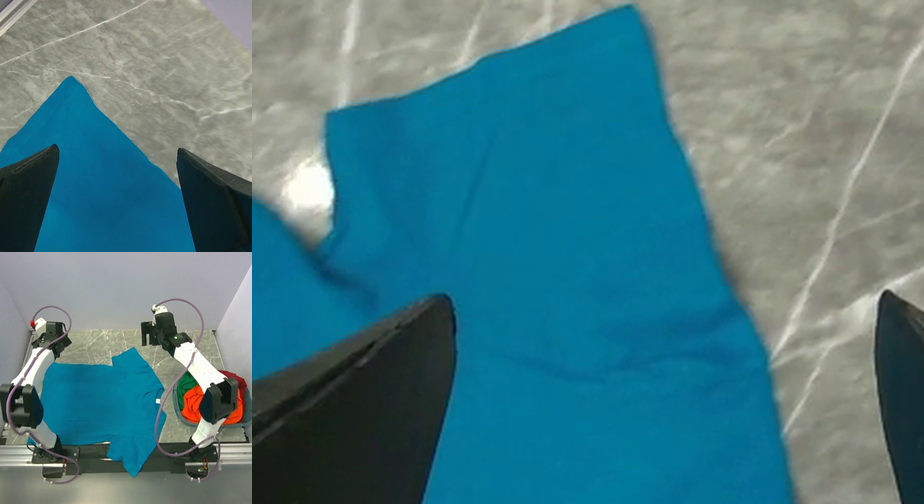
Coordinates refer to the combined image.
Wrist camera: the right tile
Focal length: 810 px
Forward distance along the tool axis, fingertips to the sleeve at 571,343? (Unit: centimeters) roughly 11.1 cm
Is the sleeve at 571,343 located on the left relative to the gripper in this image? yep
